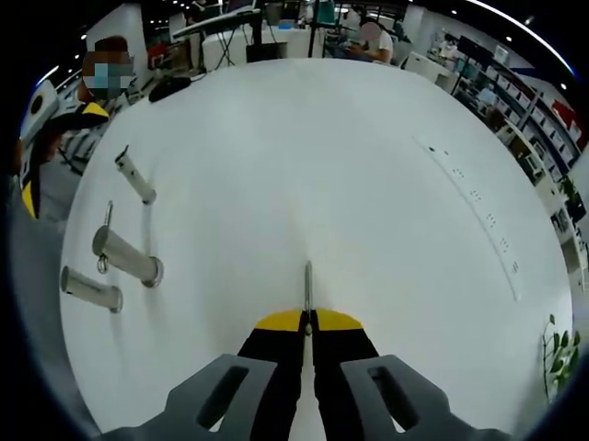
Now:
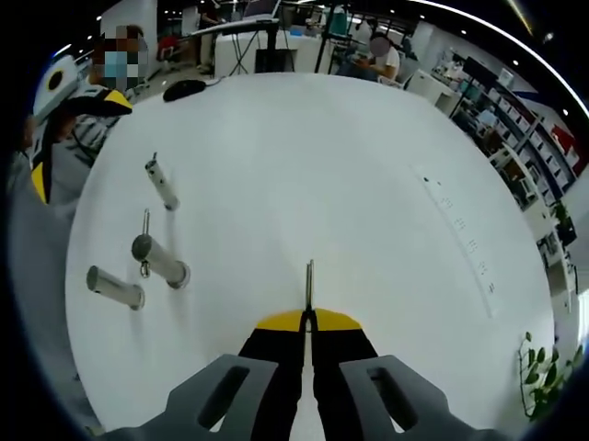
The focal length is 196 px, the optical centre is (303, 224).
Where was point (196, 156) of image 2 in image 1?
[176, 147]
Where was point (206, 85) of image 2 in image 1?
[191, 81]
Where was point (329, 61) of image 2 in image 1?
[322, 50]
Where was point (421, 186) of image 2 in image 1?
[429, 158]
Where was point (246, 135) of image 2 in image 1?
[228, 120]
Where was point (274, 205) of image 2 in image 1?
[256, 185]
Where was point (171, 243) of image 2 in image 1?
[147, 239]
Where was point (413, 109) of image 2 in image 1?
[411, 85]
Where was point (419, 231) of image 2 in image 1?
[431, 205]
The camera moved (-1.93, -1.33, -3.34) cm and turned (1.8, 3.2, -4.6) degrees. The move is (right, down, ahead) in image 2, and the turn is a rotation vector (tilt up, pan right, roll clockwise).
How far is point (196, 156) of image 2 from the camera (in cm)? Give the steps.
Same point in image 1: (176, 147)
Lens distortion: too large to triangulate
Estimated depth ≈ 22.3 cm
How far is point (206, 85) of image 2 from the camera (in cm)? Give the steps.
Same point in image 1: (191, 81)
Lens distortion: too large to triangulate
Estimated depth ≈ 34.5 cm
